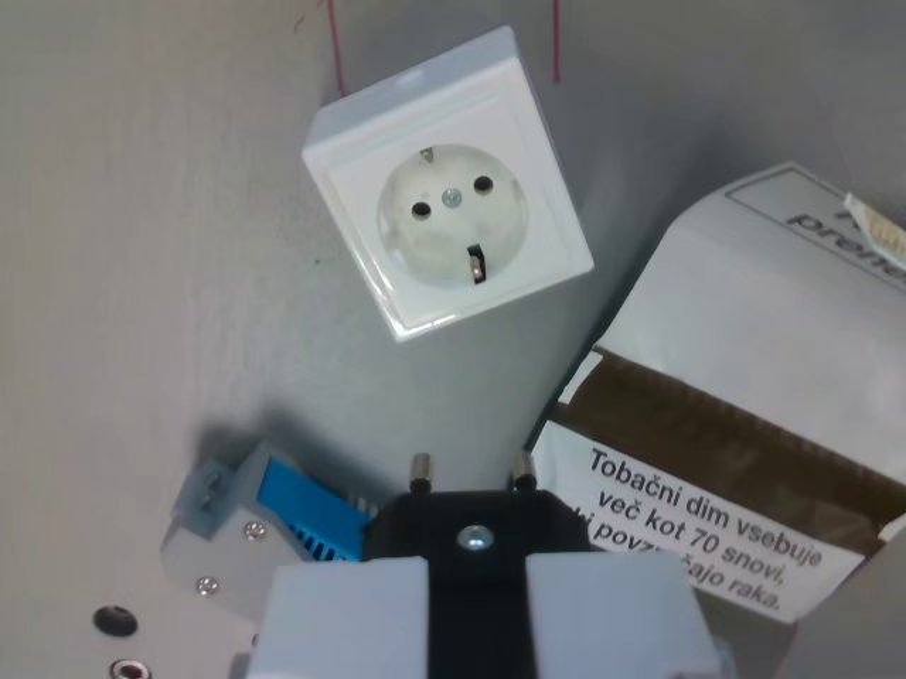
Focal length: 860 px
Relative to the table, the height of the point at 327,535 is 31 mm.
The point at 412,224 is 36 mm above the table.
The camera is 271 mm above the table.
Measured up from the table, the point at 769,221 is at 31 mm.
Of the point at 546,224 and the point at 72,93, the point at 546,224 is higher.
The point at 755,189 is 42 mm above the table.
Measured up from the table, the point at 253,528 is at 41 mm.
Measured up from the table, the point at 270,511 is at 35 mm.
